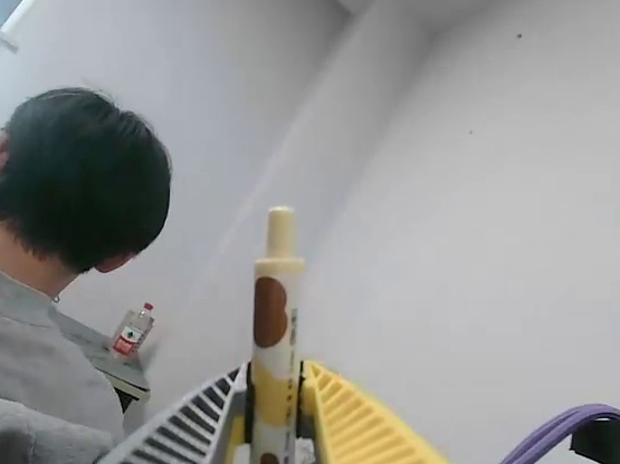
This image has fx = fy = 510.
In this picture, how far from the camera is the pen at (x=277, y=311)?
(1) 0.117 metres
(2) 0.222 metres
1
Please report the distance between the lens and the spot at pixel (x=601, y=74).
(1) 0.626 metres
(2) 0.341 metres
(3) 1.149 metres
3
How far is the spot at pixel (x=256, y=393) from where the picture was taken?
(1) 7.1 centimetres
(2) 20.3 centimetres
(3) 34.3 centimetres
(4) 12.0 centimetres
4
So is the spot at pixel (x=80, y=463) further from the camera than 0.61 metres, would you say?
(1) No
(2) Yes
1
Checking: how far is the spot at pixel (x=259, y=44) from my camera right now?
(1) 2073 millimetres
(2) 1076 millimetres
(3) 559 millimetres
1
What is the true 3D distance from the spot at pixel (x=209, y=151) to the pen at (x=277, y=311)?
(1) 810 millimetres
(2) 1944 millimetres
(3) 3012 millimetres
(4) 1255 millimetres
2
